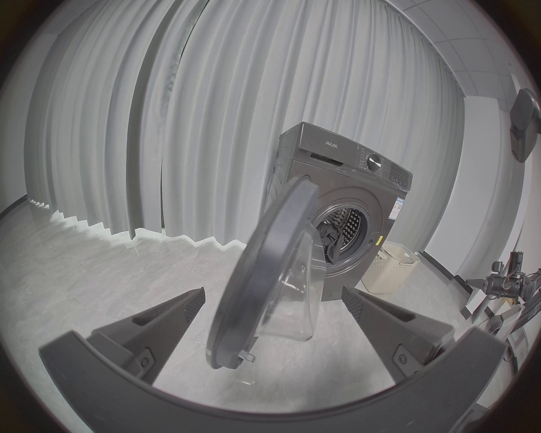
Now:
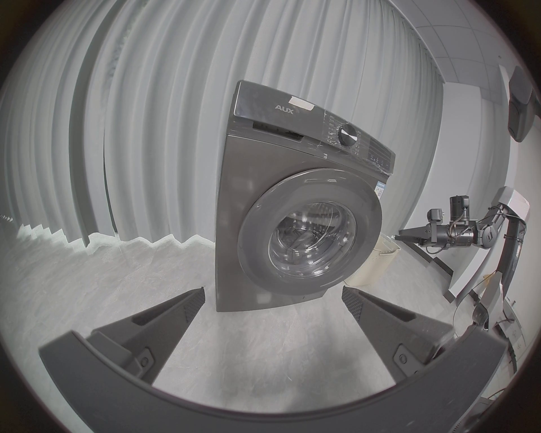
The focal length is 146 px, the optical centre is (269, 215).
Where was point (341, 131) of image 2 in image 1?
[369, 159]
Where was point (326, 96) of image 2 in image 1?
[357, 122]
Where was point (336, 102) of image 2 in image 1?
[365, 126]
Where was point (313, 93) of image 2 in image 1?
[345, 118]
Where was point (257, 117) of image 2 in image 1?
[314, 150]
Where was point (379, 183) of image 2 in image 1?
[398, 199]
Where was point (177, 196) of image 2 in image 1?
[226, 201]
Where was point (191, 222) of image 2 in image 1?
[233, 227]
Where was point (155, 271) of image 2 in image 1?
[200, 263]
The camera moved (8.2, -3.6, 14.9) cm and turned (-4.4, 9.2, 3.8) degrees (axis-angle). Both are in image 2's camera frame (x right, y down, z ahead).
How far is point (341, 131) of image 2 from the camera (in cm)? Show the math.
Same point in image 1: (369, 159)
Lens distortion: too large to triangulate
Estimated depth ≈ 31.9 cm
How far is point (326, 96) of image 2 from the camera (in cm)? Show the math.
Same point in image 1: (357, 122)
Lens distortion: too large to triangulate
Estimated depth ≈ 71.5 cm
